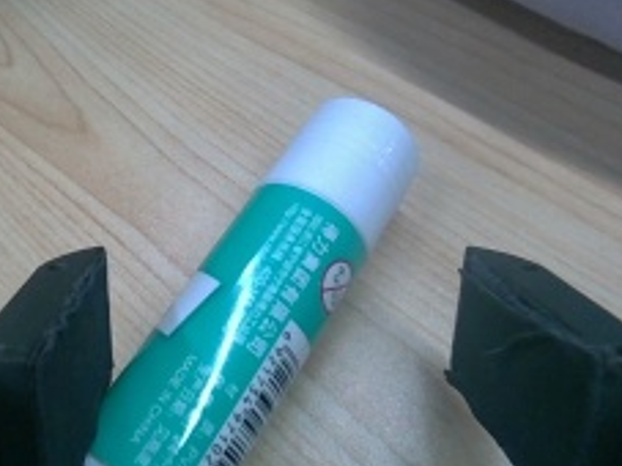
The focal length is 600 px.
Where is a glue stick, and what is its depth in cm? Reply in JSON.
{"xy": [242, 338], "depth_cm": 10.0}
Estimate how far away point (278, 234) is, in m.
0.11
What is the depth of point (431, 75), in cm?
15.5
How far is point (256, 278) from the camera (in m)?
0.10
